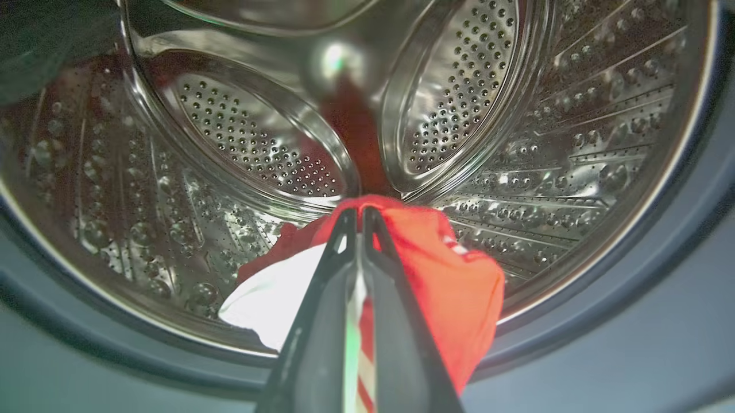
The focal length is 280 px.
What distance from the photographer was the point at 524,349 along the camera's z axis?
0.655 feet

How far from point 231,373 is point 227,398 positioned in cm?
1.5

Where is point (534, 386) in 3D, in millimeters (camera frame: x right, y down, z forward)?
(114, 127, 185)

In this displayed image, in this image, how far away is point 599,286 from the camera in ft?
0.585

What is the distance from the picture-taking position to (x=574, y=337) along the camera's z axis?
0.181 metres

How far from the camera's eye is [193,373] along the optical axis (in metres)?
0.180

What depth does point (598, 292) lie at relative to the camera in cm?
17.8

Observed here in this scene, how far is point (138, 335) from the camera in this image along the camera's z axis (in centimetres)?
16.1

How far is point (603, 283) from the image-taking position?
0.176 meters

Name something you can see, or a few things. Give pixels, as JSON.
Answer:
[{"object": "shiny drum", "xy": [240, 132]}, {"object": "clothes", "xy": [453, 287]}]

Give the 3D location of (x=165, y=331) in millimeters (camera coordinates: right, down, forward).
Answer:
(-127, 85, 177)

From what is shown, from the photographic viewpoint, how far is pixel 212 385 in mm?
183
